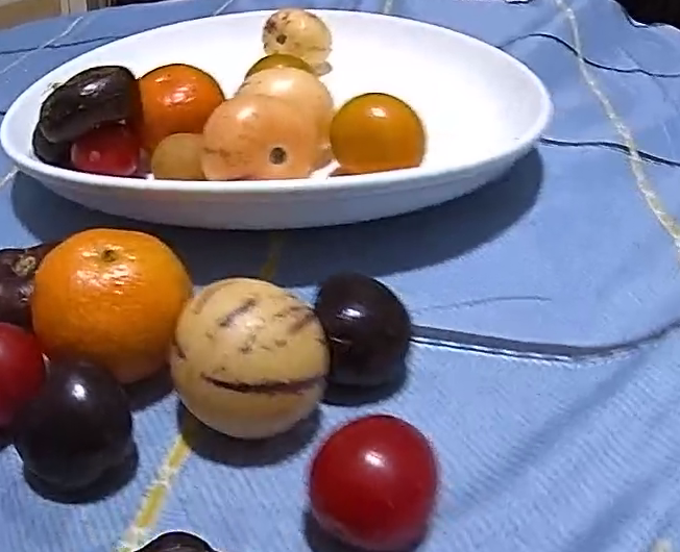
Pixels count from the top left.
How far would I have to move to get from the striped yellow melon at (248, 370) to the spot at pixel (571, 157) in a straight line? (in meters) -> 0.228 m
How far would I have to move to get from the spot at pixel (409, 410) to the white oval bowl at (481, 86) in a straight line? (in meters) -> 0.216 m
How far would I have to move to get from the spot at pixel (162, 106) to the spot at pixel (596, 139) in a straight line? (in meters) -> 0.222 m
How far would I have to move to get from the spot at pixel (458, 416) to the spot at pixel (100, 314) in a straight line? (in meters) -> 0.100 m
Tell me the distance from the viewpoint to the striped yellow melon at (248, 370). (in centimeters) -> 14.5 cm
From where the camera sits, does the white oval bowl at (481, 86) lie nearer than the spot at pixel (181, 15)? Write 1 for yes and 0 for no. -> 1
